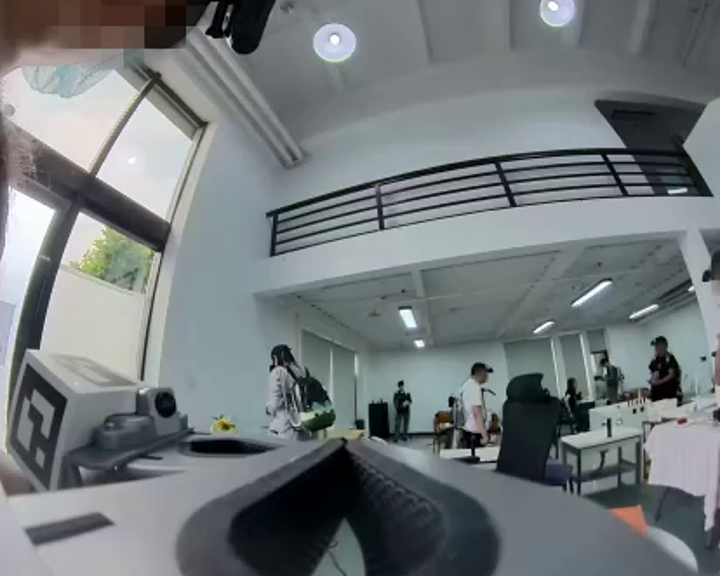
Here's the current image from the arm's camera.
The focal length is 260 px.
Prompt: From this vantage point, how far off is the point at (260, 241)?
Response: 3.49 m

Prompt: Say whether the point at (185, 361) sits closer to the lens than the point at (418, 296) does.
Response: yes

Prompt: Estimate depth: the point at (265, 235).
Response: 3.62 m

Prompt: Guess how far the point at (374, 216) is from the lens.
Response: 3.29 m

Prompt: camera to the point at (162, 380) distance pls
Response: 1.79 m

